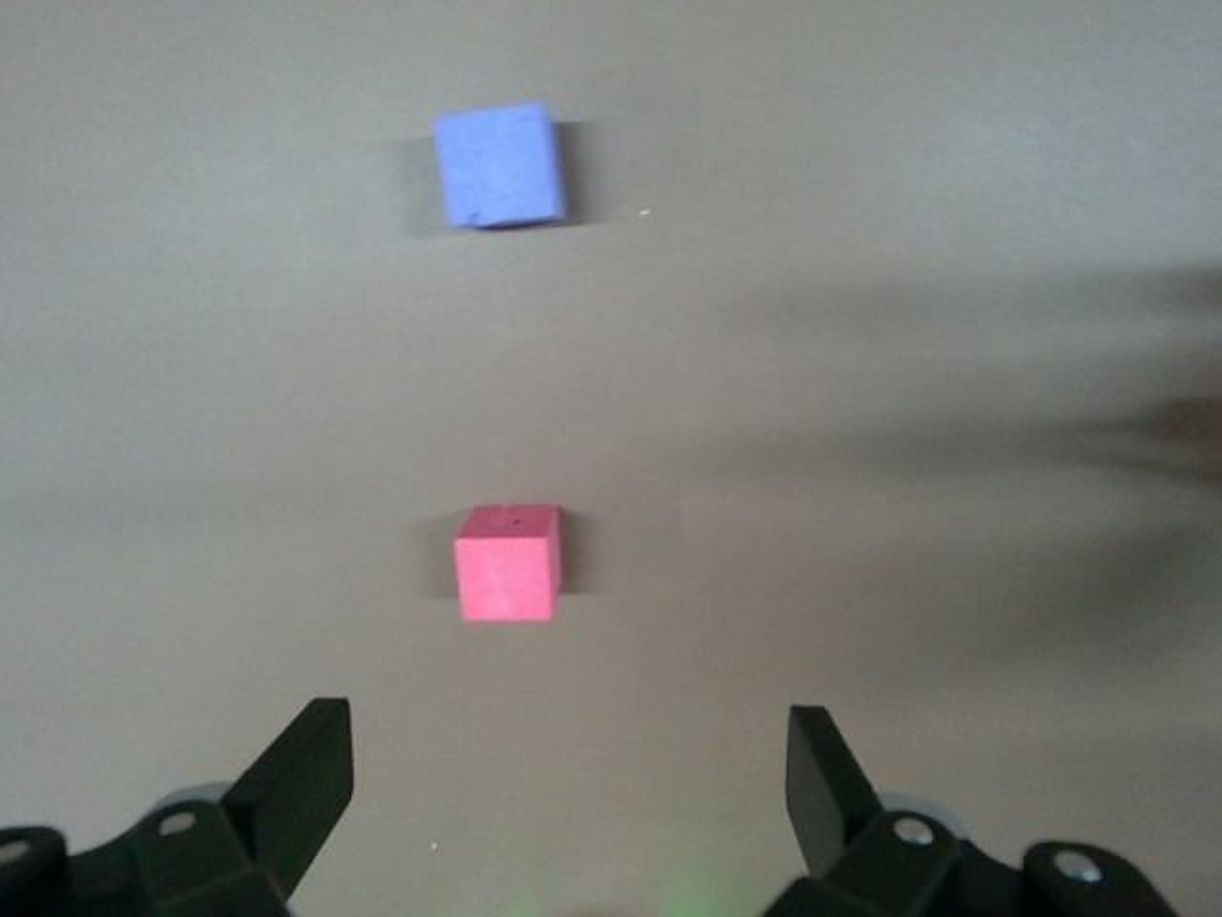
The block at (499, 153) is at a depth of 16 inches.
